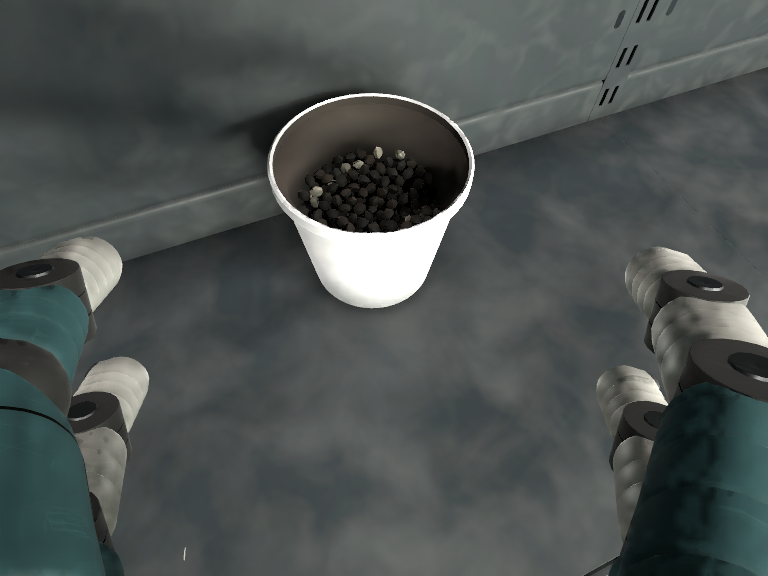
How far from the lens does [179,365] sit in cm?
27.9

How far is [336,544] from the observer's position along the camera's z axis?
9.05 inches

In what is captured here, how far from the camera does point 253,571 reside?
0.733 feet

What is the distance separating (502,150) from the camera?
0.381 m

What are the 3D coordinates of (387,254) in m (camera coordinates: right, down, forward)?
(0.002, -0.016, 0.238)

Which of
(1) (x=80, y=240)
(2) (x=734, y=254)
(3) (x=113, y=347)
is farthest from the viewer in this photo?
(2) (x=734, y=254)

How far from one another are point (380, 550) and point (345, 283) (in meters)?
0.135

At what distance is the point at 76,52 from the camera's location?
0.214 metres

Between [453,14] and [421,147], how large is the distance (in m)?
0.076

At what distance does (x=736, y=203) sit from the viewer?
353mm

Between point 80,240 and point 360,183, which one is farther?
point 360,183

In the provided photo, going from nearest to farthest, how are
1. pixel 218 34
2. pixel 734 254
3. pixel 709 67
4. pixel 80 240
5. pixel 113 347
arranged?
pixel 80 240 → pixel 218 34 → pixel 113 347 → pixel 734 254 → pixel 709 67

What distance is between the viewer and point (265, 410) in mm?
265

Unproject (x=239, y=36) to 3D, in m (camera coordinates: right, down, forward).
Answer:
(-0.070, -0.123, 0.236)

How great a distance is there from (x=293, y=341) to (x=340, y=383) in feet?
0.129

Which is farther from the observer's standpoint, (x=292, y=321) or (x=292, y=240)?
(x=292, y=240)

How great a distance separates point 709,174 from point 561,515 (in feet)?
0.941

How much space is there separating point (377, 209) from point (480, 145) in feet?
0.442

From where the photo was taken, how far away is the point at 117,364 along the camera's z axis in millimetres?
136

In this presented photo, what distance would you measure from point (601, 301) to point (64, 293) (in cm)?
29.0

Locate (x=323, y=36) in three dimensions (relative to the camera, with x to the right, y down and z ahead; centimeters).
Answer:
(-3.2, -13.1, 25.4)

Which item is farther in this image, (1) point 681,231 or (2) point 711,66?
(2) point 711,66

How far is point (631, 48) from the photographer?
35.6 centimetres
